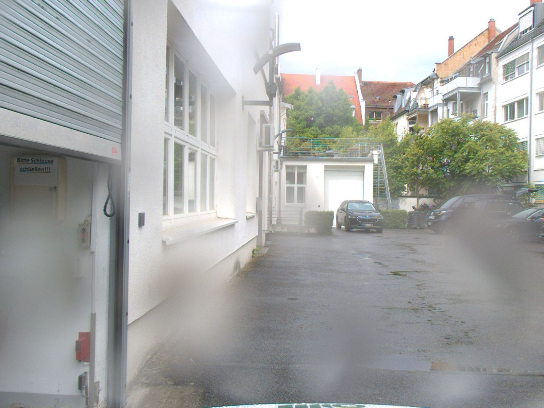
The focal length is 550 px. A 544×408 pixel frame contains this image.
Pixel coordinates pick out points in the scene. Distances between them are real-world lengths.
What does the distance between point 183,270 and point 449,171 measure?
37.5 m

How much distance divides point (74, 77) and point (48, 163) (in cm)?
84

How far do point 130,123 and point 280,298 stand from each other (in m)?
4.57

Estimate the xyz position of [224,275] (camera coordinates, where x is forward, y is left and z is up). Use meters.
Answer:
(8.67, 0.75, -1.08)

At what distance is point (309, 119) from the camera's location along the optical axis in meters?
62.2

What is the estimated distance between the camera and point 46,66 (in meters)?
2.71

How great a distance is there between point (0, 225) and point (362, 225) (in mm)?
23115

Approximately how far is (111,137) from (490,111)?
45828 millimetres

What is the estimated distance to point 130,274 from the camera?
155 inches

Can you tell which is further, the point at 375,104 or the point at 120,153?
the point at 375,104

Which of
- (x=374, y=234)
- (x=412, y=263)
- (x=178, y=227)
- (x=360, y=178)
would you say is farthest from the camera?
(x=360, y=178)

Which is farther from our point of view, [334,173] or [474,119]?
[474,119]

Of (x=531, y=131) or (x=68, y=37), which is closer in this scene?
(x=68, y=37)

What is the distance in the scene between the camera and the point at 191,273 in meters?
6.05

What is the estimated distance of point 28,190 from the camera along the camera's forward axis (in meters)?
3.75

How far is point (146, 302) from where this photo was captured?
4394 millimetres

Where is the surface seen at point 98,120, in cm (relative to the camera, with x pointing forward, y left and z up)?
(337, 105, 48)

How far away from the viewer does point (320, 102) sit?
207 ft

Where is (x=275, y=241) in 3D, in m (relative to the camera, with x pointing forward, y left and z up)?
(18.74, -0.11, -1.23)

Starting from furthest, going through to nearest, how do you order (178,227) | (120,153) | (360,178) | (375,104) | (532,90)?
(375,104)
(532,90)
(360,178)
(178,227)
(120,153)

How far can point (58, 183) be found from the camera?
376 cm

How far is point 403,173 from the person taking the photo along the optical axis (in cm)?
3885

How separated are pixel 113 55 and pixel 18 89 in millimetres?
1209
